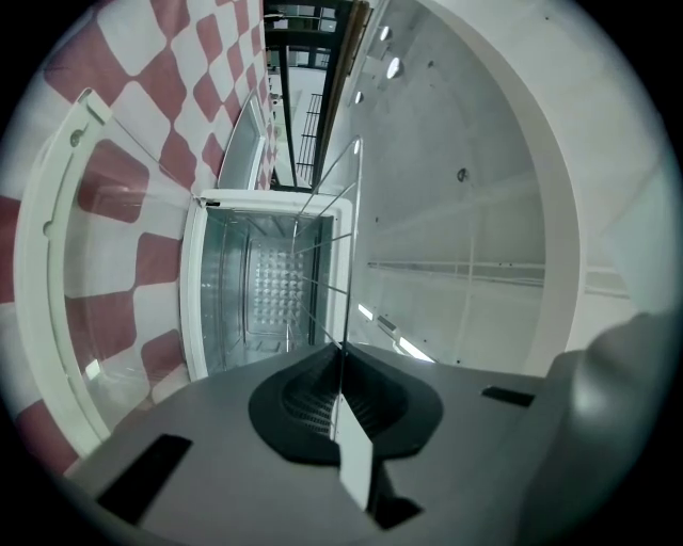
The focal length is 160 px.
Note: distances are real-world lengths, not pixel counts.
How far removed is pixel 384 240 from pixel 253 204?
5462 mm

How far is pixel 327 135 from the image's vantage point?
775 millimetres

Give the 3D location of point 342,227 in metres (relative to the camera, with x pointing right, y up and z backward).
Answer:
(0.004, 0.066, -0.252)

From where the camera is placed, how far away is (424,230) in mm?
3498

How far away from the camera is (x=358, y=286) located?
6.355 meters

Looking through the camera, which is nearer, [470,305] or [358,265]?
[470,305]

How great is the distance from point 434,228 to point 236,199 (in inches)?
148.91

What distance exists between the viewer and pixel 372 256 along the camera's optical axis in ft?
20.495

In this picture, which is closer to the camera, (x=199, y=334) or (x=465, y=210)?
(x=199, y=334)

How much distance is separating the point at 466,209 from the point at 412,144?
2.896 metres

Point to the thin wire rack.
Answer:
(352, 213)

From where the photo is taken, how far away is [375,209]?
599.4cm

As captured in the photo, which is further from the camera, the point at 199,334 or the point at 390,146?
the point at 390,146

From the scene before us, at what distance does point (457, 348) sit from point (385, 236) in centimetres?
399.1

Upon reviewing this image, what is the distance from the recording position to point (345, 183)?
5732 millimetres

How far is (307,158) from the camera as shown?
19.346 feet

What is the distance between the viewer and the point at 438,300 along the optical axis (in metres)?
2.839

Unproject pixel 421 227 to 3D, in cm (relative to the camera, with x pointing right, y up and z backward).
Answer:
(197.9, 99.6, -360.0)
